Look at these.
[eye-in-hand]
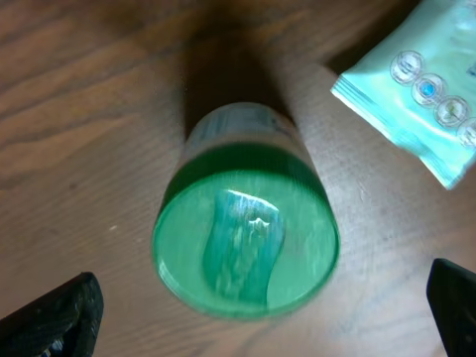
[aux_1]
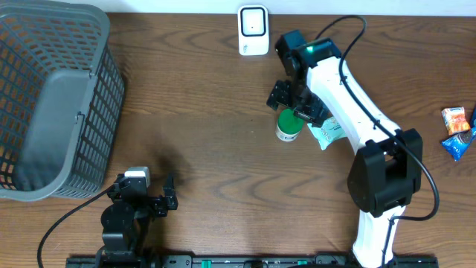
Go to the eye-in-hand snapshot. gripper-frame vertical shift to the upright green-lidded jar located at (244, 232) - up by 10 millimeters
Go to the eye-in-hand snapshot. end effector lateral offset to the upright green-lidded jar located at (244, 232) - left by 4 millimeters
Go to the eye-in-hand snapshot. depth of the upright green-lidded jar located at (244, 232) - 107 millimeters
